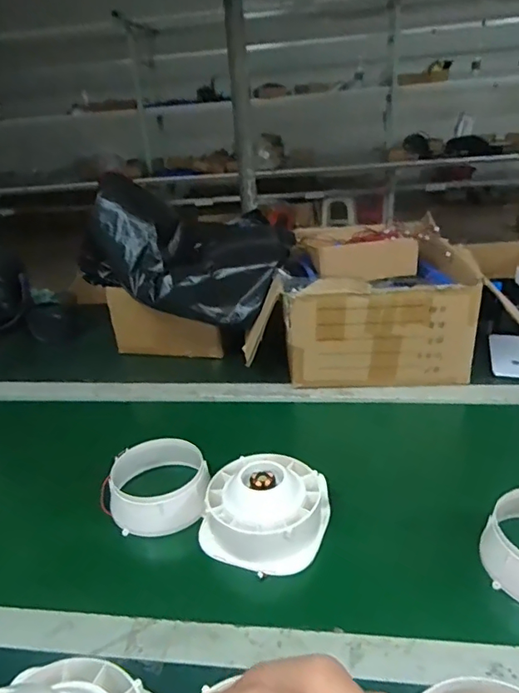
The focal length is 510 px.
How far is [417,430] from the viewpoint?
2.556 ft

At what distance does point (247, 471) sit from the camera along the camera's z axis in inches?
22.94

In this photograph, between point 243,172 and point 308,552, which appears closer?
point 308,552

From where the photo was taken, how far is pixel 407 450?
77.4cm

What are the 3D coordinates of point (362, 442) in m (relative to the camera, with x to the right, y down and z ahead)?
(0.160, 0.150, 0.790)

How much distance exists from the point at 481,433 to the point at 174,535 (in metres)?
0.465

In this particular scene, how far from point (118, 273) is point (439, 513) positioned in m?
0.638

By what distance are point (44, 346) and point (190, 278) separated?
1.786ft

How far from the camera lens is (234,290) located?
2.878ft

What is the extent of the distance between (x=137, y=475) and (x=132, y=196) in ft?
1.647

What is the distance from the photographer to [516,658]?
0.426 m

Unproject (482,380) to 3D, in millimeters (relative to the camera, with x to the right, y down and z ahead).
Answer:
(371, 56, 842)

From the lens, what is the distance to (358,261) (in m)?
0.919

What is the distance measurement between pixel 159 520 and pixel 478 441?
47.2 centimetres

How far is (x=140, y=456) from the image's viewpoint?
653 mm

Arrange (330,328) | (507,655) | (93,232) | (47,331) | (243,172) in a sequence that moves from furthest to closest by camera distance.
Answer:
(243,172) > (47,331) > (93,232) > (330,328) > (507,655)

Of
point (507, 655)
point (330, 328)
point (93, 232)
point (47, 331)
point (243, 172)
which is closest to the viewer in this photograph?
point (507, 655)

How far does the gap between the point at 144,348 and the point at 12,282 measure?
0.361 m

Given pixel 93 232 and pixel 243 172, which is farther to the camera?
pixel 243 172

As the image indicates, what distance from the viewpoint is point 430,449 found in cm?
76.7

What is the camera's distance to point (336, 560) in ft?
2.294

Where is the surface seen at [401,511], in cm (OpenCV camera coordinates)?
(20.6, 23.9, 73.6)

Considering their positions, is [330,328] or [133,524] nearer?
[133,524]
